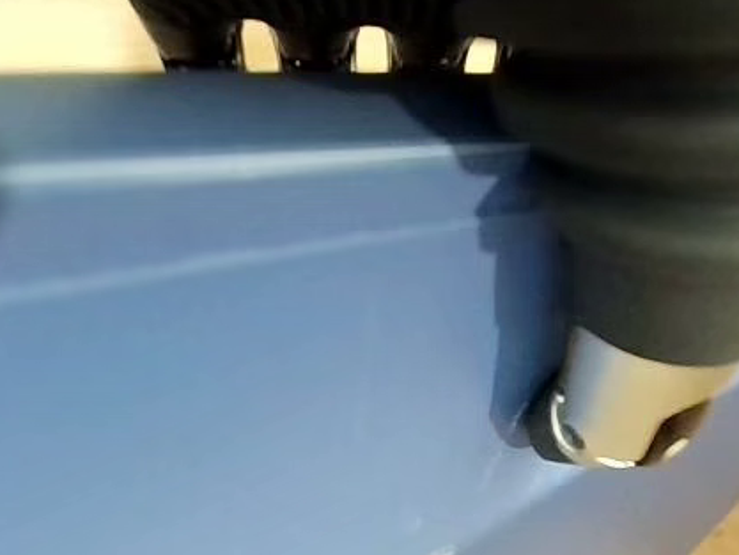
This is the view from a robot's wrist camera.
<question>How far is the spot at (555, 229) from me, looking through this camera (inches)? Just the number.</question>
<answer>2.9</answer>
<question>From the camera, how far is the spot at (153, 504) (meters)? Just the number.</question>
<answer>0.065</answer>
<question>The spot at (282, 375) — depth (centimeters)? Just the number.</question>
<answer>6.5</answer>
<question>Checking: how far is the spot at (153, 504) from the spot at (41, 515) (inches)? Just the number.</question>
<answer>0.5</answer>
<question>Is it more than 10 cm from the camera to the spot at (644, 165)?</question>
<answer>nope</answer>
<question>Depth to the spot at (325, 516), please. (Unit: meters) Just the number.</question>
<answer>0.081</answer>
